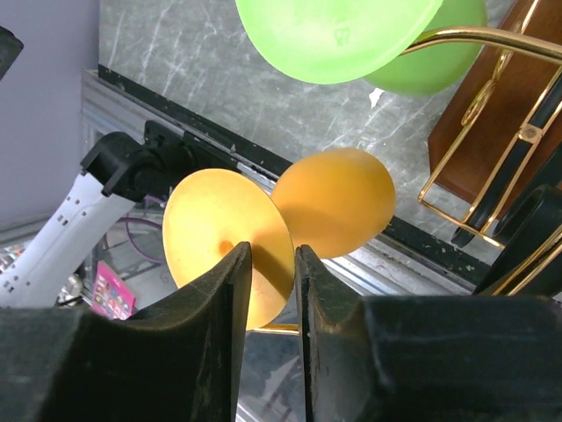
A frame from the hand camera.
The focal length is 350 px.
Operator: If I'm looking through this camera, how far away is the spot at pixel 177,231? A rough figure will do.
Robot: 16cm or so.
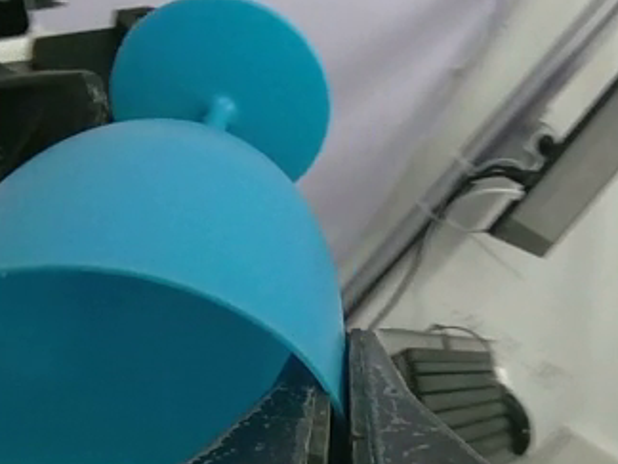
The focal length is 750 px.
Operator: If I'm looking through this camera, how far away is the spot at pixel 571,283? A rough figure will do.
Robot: 119cm or so.
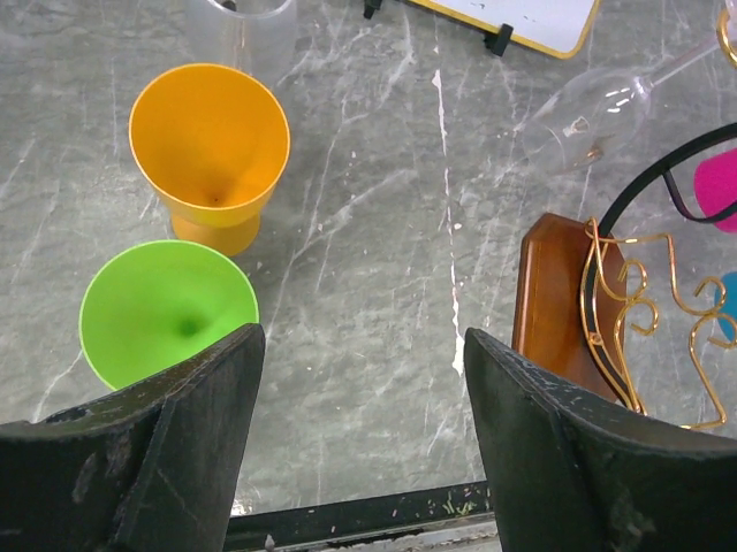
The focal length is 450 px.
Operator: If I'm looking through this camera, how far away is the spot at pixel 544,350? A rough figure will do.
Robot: 46cm or so.
